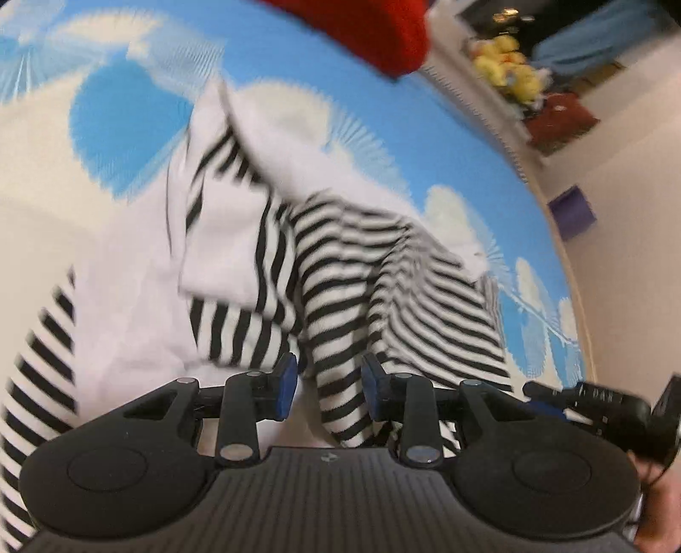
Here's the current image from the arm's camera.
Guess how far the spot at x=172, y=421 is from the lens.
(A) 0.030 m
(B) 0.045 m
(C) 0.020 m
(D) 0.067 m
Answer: (D)
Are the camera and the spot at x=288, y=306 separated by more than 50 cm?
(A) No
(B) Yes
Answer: (A)
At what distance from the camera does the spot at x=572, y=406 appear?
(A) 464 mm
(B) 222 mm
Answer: (B)
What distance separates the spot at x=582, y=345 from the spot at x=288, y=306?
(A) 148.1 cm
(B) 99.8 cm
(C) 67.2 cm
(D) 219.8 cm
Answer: (B)
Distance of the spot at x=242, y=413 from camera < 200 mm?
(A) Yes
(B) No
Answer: (A)
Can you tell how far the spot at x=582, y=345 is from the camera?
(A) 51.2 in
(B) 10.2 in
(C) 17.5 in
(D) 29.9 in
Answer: (D)
